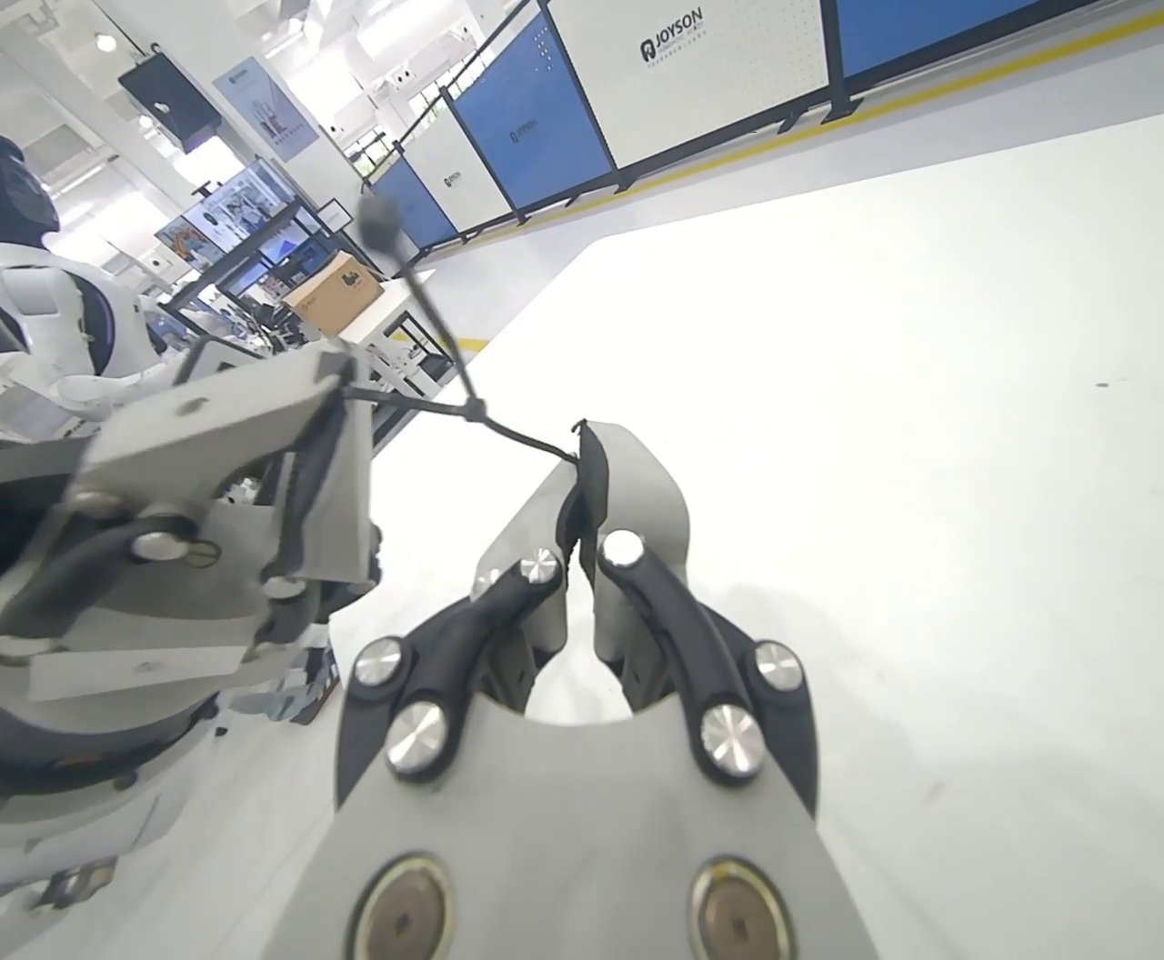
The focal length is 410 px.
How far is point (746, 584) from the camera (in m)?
0.201
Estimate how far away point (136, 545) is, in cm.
8.0
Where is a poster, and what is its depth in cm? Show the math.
Position in the image: (248, 88)
Edge pixels: (249, 124), (285, 92)
Size in pixels = √((285 - 249)² + (124 - 92)²) = 48 px
Actual size ≈ 33.1 cm
Depth = focal length · actual size / size in pixels = 410 · 33.1 / 48 = 282.7 cm
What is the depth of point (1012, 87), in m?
1.265
